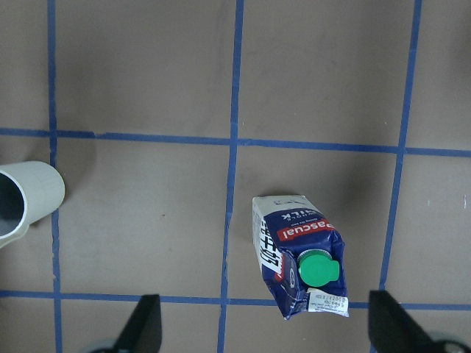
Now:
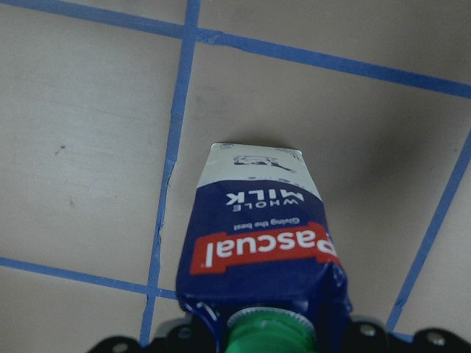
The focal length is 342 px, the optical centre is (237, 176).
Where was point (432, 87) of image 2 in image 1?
[369, 150]
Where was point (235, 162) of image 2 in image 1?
[275, 203]
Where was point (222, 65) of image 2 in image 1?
[253, 155]
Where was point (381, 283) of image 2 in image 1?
[368, 270]
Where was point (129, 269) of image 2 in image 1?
[208, 288]
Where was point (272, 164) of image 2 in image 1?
[295, 202]
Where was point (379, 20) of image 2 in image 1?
[333, 121]
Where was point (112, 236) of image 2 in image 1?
[195, 267]
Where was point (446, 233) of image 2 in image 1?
[398, 231]
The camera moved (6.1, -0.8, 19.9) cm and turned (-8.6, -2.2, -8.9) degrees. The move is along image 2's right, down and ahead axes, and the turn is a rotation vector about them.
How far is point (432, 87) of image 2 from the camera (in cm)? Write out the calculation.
Same point in image 1: (369, 150)
Lens distortion: small
Without the rotation = (369, 150) rotated by (8.6, 2.2, 8.9) degrees = (394, 120)
Disparity in x = 394 - 432 = -38 px
Pixels from centre = 394 - 237 = 157 px
Depth = (focal length × move right - pixels from centre × move ahead) / disparity = (342 × 6.1 - 157 × 19.9) / (-38) = (2086.2 - 3124.3) / (-38) = -1038.1 / (-38) = 27.3 cm
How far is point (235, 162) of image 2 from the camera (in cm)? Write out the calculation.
Same point in image 1: (275, 203)
Lens distortion: small
Without the rotation = (275, 203) rotated by (8.6, 2.2, 8.9) degrees = (288, 158)
Disparity in x = 288 - 235 = 53 px
Pixels from centre = 288 - 237 = 51 px
Depth = (focal length × move right - pixels from centre × move ahead) / disparity = (342 × 6.1 - 51 × 19.9) / 53 = (2086.2 - 1014.9) / 53 = 1071.3 / 53 = 20.2 cm
